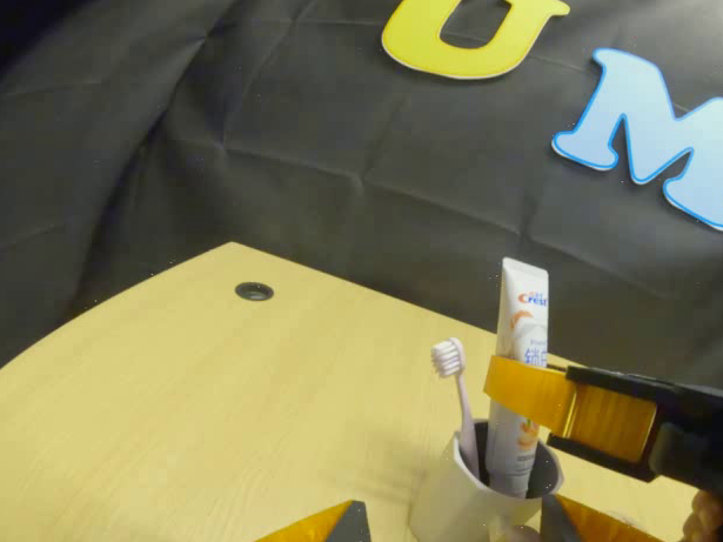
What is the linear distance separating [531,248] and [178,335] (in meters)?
0.540

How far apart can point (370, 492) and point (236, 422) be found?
137 mm

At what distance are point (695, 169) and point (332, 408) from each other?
0.709 meters

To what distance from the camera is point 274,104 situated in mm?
650

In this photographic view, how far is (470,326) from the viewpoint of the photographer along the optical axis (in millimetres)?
629

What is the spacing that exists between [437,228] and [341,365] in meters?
0.321

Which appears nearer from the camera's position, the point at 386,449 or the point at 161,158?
the point at 386,449

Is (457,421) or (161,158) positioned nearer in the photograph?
(457,421)

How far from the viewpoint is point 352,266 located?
69.3 cm

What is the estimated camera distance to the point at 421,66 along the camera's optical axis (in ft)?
1.814

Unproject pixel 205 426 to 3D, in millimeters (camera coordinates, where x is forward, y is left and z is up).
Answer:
(284, 145, -141)

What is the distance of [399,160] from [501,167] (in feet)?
0.548

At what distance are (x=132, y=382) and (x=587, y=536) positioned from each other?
0.382 metres

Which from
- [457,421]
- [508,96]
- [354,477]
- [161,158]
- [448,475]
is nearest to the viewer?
[448,475]

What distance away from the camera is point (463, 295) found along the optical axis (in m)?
0.637

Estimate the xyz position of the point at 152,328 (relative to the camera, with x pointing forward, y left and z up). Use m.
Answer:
(0.400, 0.257, -0.062)

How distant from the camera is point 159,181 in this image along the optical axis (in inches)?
31.00

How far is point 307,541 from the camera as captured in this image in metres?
0.092

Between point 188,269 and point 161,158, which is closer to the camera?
point 188,269

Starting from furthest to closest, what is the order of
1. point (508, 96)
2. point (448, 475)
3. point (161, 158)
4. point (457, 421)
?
1. point (161, 158)
2. point (508, 96)
3. point (457, 421)
4. point (448, 475)

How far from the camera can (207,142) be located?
72.1 cm

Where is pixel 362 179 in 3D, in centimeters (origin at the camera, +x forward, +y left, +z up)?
(63.9, 0.4, 18.1)

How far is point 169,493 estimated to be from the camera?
0.680 ft
